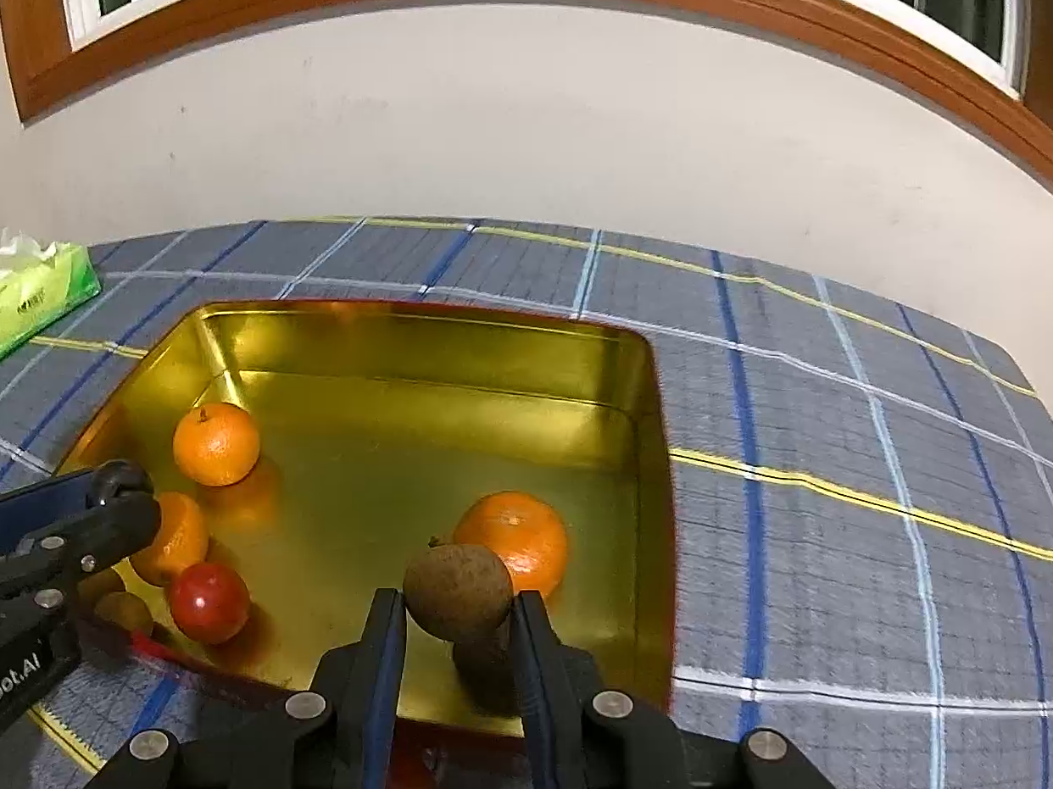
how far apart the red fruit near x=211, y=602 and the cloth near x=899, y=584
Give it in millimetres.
about 295 millimetres

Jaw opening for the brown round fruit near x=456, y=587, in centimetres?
about 2.5 centimetres

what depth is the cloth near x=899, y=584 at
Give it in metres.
about 0.177 metres

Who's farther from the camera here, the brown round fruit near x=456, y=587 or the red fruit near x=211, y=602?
the red fruit

